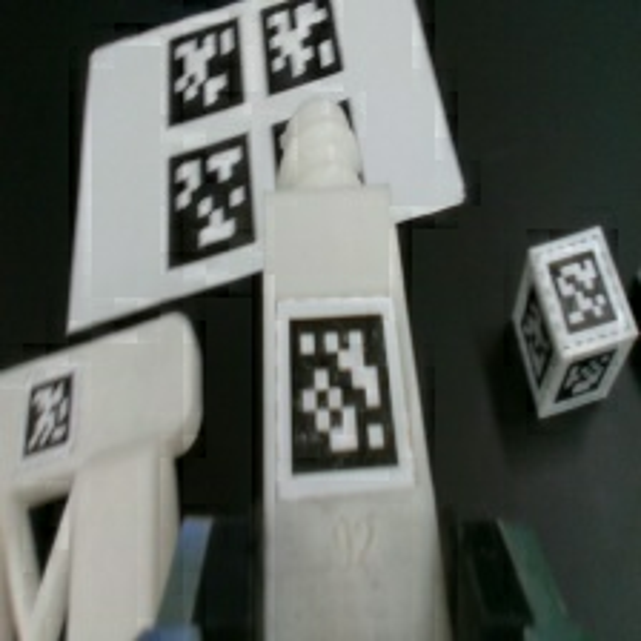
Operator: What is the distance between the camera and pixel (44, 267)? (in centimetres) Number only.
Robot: 25.0
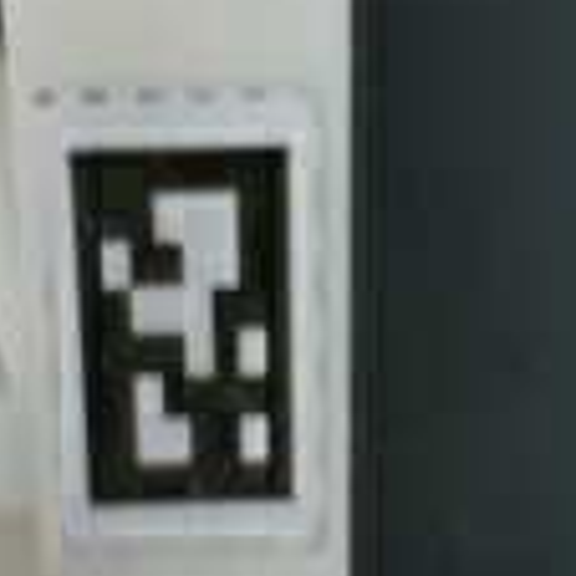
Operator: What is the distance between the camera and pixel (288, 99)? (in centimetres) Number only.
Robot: 7.2
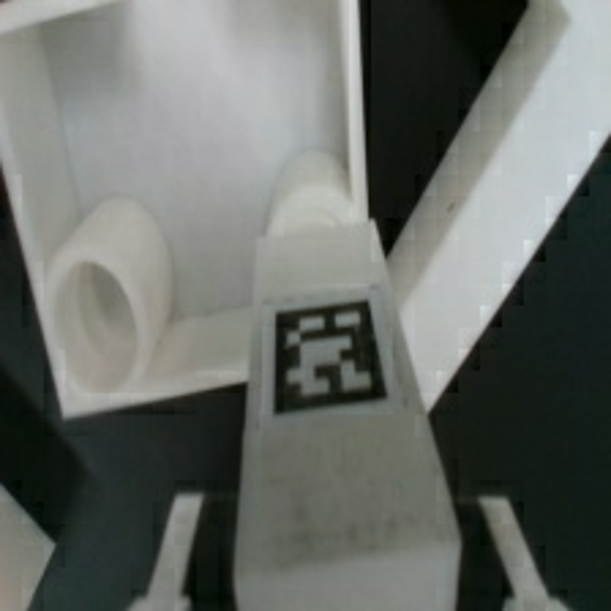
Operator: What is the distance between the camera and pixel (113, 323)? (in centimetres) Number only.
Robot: 15.9
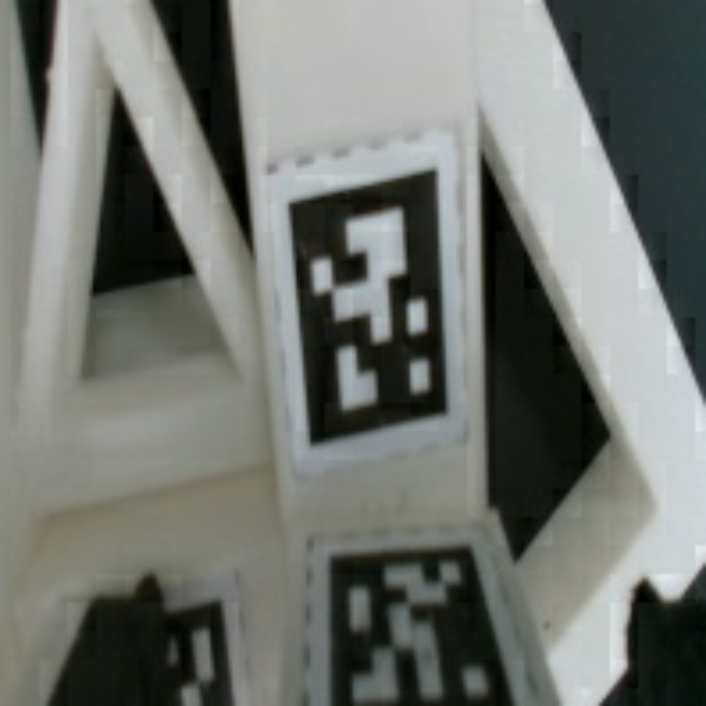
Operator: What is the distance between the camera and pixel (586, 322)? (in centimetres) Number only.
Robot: 15.4
